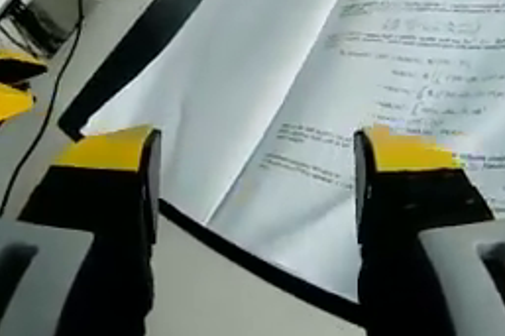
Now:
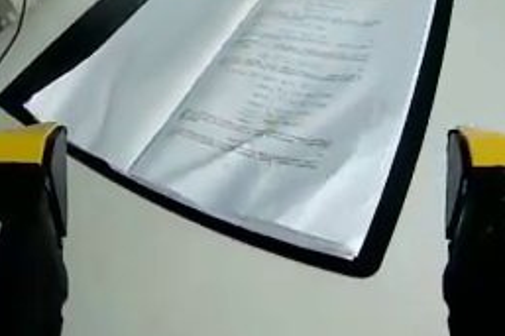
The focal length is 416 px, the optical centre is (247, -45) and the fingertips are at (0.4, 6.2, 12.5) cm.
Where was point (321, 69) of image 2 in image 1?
[483, 33]
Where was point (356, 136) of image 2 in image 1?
out of view
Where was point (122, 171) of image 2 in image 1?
[203, 224]
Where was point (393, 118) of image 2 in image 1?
out of view
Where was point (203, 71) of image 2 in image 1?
[305, 61]
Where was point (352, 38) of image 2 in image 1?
out of view
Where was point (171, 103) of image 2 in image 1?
[264, 115]
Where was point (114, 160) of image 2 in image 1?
[190, 208]
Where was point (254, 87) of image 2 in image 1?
[386, 76]
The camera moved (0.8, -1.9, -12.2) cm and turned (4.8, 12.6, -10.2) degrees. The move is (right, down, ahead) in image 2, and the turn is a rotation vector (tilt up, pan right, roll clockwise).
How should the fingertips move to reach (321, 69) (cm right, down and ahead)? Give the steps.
In image 1: (483, 33)
Lens distortion: too large to triangulate
Estimated depth ≈ 32.4 cm
Right of the camera ≈ 5.9 cm
Down from the camera ≈ 9.2 cm
From the fingertips = (right, down, depth) - fingertips = (5.9, 9.2, 32.4) - (0.4, 6.2, 12.5) = (5.5, 3.0, 19.9) cm
Would closing now pinch that exact spot? no
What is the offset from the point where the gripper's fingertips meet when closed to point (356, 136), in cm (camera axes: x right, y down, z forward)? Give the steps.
In image 1: out of view, so can't triangulate
Estimated depth ≈ 24.9 cm
Right of the camera ≈ 7.2 cm
Down from the camera ≈ 11.9 cm
From the fingertips = (right, down, depth) - fingertips = (7.2, 11.9, 24.9) - (0.4, 6.2, 12.5) = (6.8, 5.7, 12.4) cm
Would closing now pinch that exact spot? no
